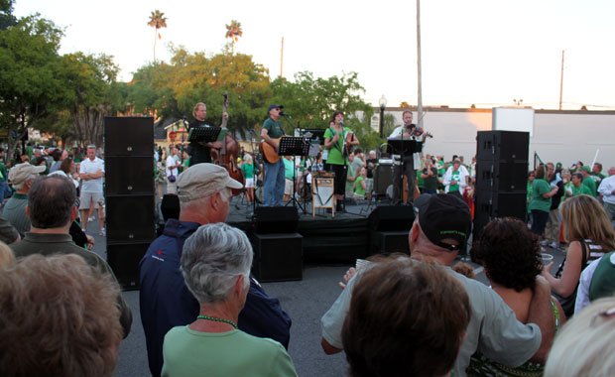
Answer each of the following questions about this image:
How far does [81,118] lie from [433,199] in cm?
4508

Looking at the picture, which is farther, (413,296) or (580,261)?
(580,261)

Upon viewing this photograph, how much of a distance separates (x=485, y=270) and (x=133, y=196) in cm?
591

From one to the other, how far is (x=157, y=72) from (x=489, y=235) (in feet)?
184

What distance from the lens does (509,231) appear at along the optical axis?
98.6 inches

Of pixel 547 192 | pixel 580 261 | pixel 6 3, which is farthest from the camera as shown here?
pixel 6 3

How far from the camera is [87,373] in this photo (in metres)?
1.15

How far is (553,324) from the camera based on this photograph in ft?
7.81

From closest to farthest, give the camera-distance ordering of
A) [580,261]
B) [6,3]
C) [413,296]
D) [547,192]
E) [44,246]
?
1. [413,296]
2. [44,246]
3. [580,261]
4. [547,192]
5. [6,3]

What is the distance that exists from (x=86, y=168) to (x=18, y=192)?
663 centimetres

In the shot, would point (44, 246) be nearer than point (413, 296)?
No

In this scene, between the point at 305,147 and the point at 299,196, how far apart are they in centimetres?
639

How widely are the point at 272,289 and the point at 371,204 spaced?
180 inches

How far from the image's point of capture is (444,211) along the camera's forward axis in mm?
2227

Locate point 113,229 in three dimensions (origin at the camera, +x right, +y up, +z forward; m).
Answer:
(-2.90, -0.62, 7.20)

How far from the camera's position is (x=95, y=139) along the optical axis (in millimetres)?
42469

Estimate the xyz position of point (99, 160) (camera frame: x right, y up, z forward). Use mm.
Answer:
(-4894, 666, 11344)

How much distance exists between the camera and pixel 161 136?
208 ft

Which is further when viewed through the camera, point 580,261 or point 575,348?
point 580,261

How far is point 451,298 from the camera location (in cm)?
139

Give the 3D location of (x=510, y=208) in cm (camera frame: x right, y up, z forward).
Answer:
(397, -40, 944)

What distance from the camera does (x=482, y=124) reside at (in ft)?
120

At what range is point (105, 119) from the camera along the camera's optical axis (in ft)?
23.5
